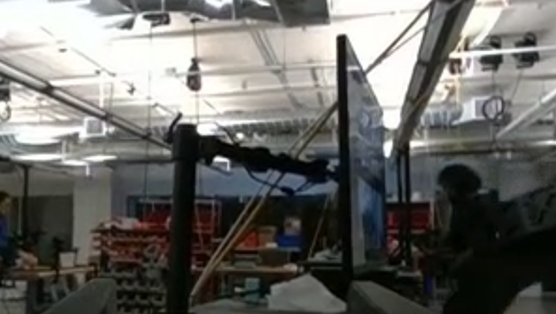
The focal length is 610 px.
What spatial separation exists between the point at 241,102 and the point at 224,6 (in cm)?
187.0

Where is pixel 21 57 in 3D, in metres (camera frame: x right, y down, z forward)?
(-2.184, -0.857, 4.972)

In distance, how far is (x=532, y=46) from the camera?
5199 mm

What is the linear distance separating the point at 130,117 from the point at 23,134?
984 mm

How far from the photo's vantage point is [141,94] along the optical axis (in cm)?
549.3

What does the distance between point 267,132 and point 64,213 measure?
6.547 ft

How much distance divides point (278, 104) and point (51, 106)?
6.766 ft

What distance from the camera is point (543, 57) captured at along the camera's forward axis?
5.331 meters

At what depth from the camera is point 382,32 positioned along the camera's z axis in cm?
480.5

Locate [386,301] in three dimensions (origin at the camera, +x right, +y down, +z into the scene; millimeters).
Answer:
(16, 22, 96)

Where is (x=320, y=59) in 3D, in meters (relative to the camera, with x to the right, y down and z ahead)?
(0.328, -0.815, 5.324)

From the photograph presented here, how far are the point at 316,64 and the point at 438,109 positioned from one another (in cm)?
113.2

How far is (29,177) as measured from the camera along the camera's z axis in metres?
5.126

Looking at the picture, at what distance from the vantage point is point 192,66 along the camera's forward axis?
5.260m

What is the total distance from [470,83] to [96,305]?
5.781 meters

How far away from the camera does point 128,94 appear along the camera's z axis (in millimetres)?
5462

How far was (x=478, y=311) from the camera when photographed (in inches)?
24.62

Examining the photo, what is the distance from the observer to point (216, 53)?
204.93 inches
